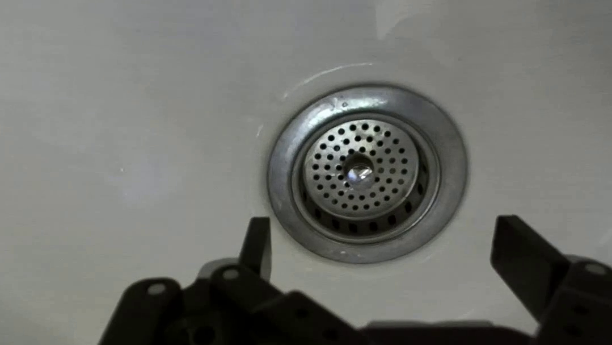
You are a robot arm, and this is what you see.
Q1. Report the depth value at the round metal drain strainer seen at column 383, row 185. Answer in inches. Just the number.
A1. 9.4

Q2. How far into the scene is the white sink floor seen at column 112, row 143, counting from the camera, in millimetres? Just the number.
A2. 224

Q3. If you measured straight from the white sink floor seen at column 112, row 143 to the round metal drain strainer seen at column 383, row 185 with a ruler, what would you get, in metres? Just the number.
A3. 0.151

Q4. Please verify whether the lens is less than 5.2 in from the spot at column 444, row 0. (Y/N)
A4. N.

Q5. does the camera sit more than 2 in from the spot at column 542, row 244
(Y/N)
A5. Y.

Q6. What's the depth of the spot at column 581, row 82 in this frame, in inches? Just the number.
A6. 8.2

